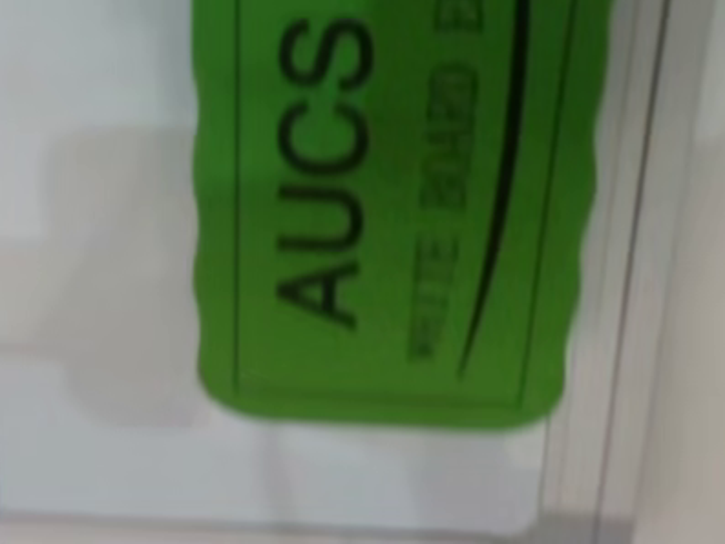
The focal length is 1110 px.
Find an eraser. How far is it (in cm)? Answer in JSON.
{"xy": [411, 72], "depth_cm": 17.0}
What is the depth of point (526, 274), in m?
0.182
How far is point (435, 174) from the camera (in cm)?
17.6
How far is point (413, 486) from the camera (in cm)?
22.4
